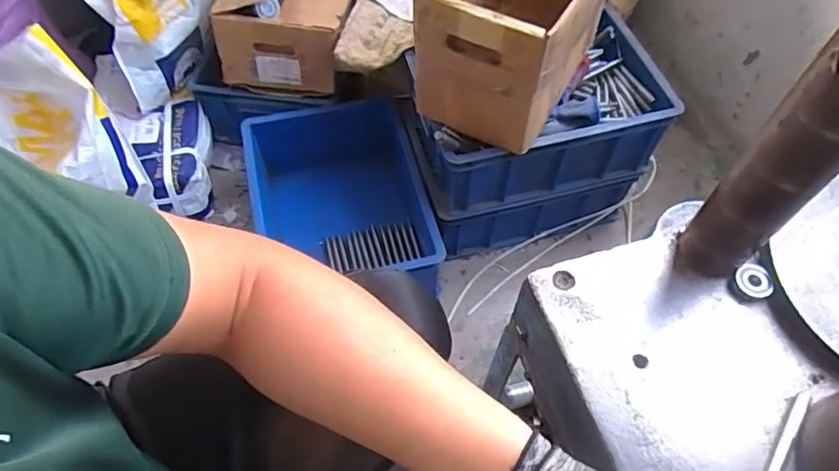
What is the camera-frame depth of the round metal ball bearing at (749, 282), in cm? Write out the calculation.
Edge pixels: (729, 283), (774, 283)
True size across the line of sight ≈ 4.3 cm
Apparent size = 774 − 729 = 45 px
Focal length ≈ 530 px
Depth = focal length × true size / apparent size = 530 × 4.3 / 45 = 50.6 cm
